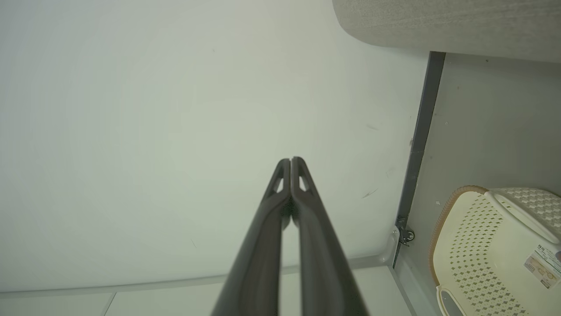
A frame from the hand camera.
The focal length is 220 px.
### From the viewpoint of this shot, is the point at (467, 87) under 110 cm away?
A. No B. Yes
B

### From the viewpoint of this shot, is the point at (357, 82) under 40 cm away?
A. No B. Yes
A

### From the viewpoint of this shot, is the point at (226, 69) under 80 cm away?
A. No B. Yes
B

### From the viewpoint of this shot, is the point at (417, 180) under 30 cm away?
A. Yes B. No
B

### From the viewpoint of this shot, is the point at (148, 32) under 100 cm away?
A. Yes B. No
A

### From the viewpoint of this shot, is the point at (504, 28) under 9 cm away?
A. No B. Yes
A

